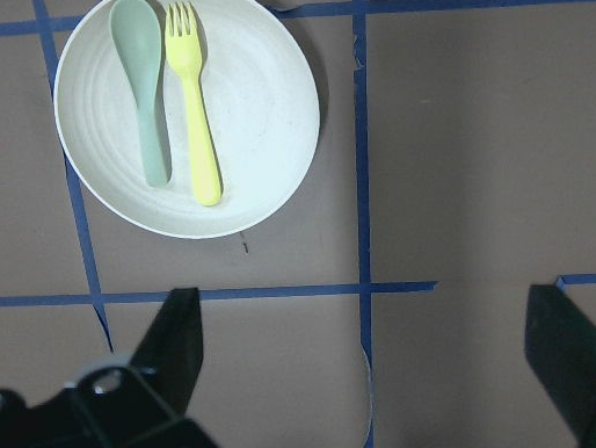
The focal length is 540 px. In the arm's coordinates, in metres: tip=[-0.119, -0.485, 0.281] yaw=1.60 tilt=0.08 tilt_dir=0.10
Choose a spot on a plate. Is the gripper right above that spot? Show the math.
Plate: at (256, 77)
Going straight down, the gripper lands at: (343, 115)
Gap right in the image ≈ -0.066 m
Gap up in the image ≈ 0.032 m
Image right, in the arm's axes = (cos(yaw), sin(yaw)) = (cos(1.60), sin(1.60)) = (-0.029, 1.000)
Image up, in the arm's axes = (-sin(yaw), cos(yaw)) = (-1.000, -0.029)
Move = gap right × image right + gap up × image up = -0.066 × (-0.029, 1.000) + 0.032 × (-1.000, -0.029) = (-0.030, -0.067) m
New position = tip + move = (-0.119, -0.485) + (-0.030, -0.067) = (-0.149, -0.552) m
Length of the move = √((-0.030)² + (-0.067)²) = 0.073 m
Lined up (within 0.02 m)? 0.073 ≥ 0.02, so no
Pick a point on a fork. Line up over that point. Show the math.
Fork: at (183, 53)
Going straight down, the gripper lands at: (343, 115)
Gap right in the image ≈ -0.117 m
Gap up in the image ≈ 0.051 m
Image right, in the arm's axes = (cos(yaw), sin(yaw)) = (cos(1.60), sin(1.60)) = (-0.029, 1.000)
Image up, in the arm's axes = (-sin(yaw), cos(yaw)) = (-1.000, -0.029)
Move = gap right × image right + gap up × image up = -0.117 × (-0.029, 1.000) + 0.051 × (-1.000, -0.029) = (-0.048, -0.118) m
New position = tip + move = (-0.119, -0.485) + (-0.048, -0.118) = (-0.167, -0.603) m
Length of the move = √((-0.048)² + (-0.118)²) = 0.127 m
Lined up before the move (within 0.02 m)? 0.127 ≥ 0.02, so no
